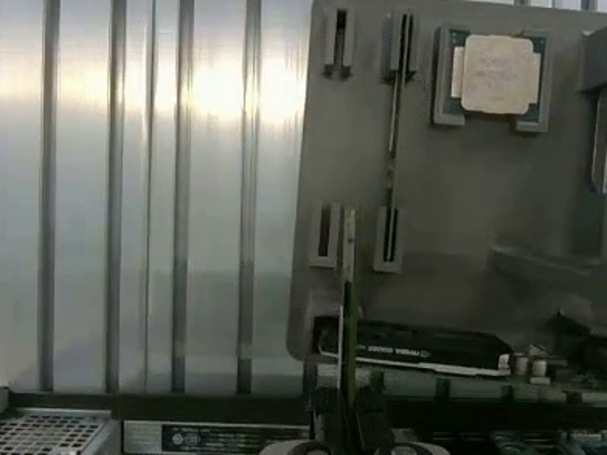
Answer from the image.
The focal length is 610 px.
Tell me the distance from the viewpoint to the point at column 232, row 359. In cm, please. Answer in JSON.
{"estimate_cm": 36.5}
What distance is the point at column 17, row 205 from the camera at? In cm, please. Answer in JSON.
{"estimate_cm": 36.2}
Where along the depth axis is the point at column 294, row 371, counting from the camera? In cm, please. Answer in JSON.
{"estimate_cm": 36.4}
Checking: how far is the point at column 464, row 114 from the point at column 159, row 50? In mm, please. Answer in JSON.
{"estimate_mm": 182}
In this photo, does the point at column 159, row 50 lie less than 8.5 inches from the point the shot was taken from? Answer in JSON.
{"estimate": false}
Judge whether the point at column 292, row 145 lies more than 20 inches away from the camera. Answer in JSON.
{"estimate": false}
